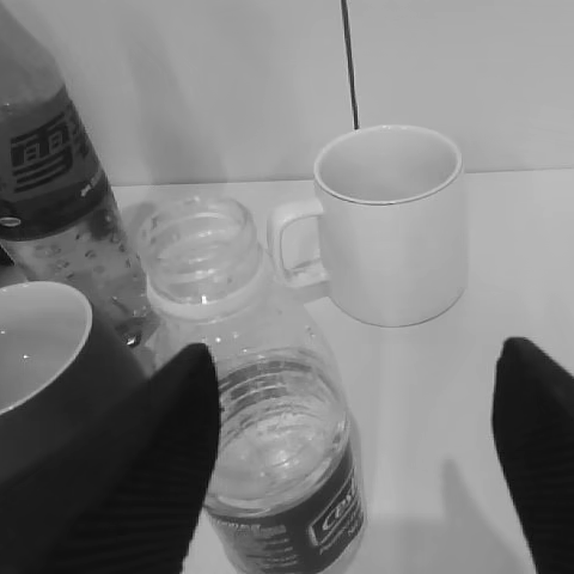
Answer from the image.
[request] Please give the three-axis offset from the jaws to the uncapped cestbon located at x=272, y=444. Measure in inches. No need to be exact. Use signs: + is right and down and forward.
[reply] (-1, 2, 1)
